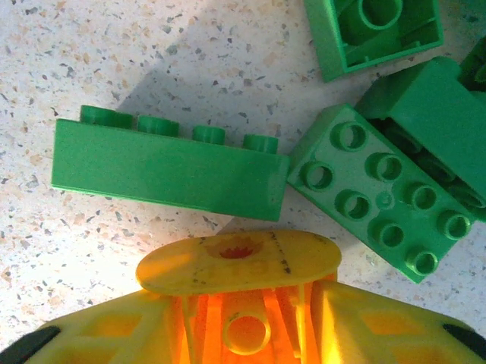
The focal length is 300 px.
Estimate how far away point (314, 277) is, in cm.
7.4
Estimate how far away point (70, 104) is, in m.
0.106
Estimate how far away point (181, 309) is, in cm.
8.2
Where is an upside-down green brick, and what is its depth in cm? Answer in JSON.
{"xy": [376, 31], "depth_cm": 8.8}
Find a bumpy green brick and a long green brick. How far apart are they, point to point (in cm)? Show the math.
Bumpy green brick: pixel (372, 200), depth ≈ 9.8 cm
Long green brick: pixel (168, 167), depth ≈ 8.1 cm
Difference across the image ≈ 6.4 cm
Depth difference = 9.8 - 8.1 = 1.7 cm
Distance = √(difference across the image² + depth difference²) = √(6.4² + 1.7²) = 6.6 cm
